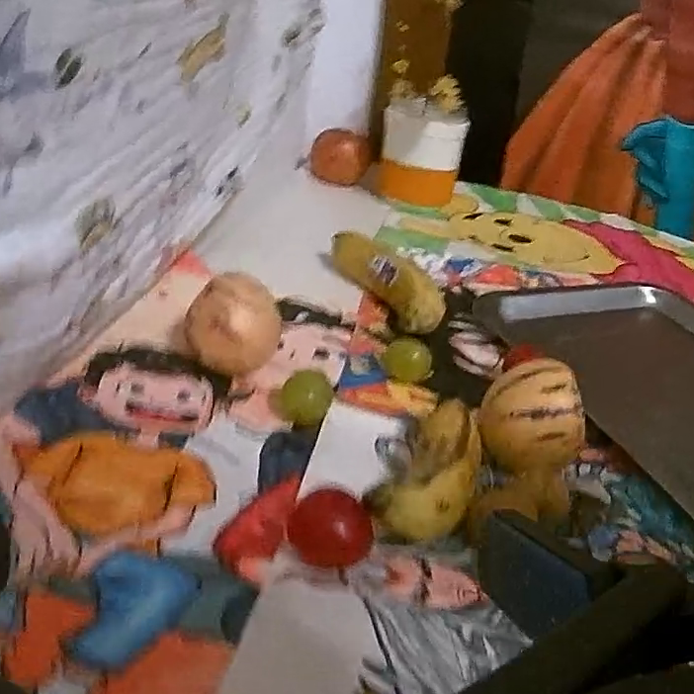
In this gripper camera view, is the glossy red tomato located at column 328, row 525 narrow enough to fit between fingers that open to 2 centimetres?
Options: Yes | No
No
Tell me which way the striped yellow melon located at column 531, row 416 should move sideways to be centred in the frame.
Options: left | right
left
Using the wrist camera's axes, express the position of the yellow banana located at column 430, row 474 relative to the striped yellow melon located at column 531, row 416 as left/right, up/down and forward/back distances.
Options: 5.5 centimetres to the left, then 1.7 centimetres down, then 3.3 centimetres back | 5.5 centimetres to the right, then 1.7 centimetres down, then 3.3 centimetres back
5.5 centimetres to the left, then 1.7 centimetres down, then 3.3 centimetres back
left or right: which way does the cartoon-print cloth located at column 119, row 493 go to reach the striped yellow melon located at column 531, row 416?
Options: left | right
right
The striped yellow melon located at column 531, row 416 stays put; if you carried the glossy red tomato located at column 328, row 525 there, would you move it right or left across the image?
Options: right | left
right
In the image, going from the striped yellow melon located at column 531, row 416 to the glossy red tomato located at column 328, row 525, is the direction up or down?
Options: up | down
down
